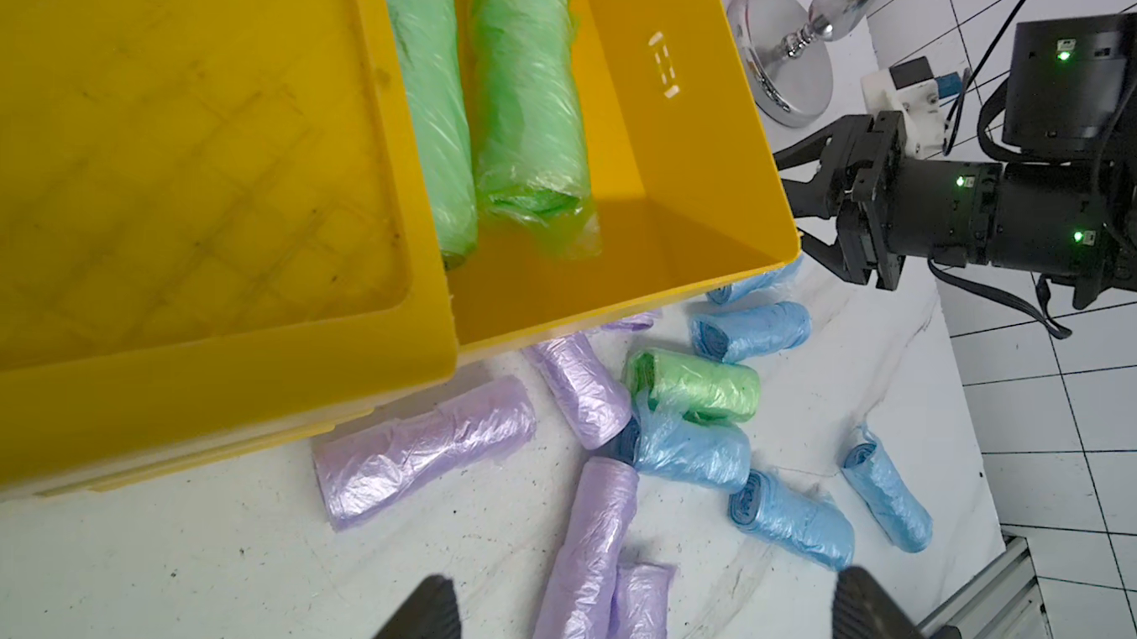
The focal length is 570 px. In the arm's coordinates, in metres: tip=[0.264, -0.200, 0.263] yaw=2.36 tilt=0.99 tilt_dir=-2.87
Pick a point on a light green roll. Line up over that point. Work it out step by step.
Light green roll: at (534, 187)
Spot straight below the gripper: (340, 525)
Error right in the image ≈ 0.010 m
Error up in the image ≈ 0.102 m
Image right, in the arm's axes = (cos(yaw), sin(yaw)) = (cos(2.36), sin(2.36)) = (-0.710, 0.704)
Image up, in the arm's axes = (-sin(yaw), cos(yaw)) = (-0.704, -0.710)
Move = error right × image right + error up × image up = 0.010 × (-0.710, 0.704) + 0.102 × (-0.704, -0.710) = (-0.079, -0.065) m
Target = tip + move = (0.264, -0.200) + (-0.079, -0.065) = (0.185, -0.265) m
Length of the move = √((-0.079)² + (-0.065)²) = 0.102 m
Lined up already (within 0.02 m)? 0.102 ≥ 0.02, so no
